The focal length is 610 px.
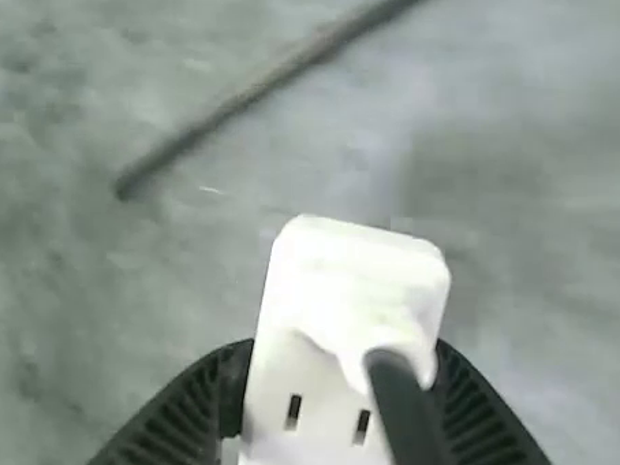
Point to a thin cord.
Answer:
(320, 49)

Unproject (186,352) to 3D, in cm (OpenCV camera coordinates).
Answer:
(-3.3, 3.2, 16.9)

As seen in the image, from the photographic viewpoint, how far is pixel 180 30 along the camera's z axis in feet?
0.502

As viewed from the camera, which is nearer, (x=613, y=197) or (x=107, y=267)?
(x=613, y=197)

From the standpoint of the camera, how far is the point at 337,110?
151mm

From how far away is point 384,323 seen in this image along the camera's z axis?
0.341 ft

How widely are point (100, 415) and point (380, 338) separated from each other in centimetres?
10.7

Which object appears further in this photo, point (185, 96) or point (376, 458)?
point (185, 96)

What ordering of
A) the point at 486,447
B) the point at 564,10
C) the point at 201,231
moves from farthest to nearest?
the point at 201,231, the point at 564,10, the point at 486,447

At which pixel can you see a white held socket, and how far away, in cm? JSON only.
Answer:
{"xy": [340, 328], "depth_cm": 10.5}

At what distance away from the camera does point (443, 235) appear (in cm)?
15.4

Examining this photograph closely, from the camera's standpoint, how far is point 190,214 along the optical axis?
16.1cm

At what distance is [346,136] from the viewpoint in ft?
0.500

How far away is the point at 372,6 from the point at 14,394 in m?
0.141

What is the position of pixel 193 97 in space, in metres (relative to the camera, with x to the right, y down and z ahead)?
(-0.028, -0.033, 0.156)

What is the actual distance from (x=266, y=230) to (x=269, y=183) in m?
0.012

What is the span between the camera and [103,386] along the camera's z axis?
174 mm

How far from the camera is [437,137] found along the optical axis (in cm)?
14.9

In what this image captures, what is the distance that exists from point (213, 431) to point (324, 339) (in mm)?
24
